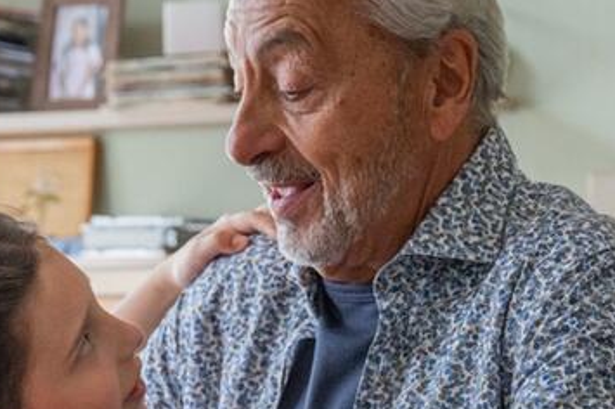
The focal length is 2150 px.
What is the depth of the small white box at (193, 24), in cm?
394.9
